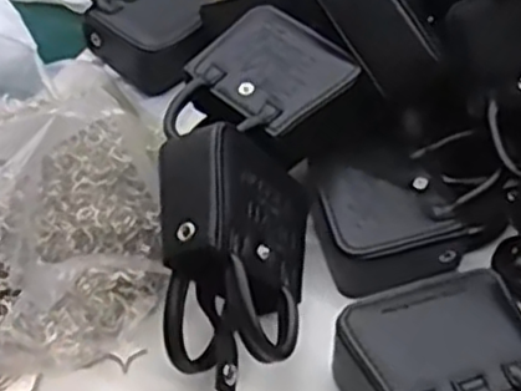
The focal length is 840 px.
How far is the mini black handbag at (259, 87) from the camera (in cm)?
42.5
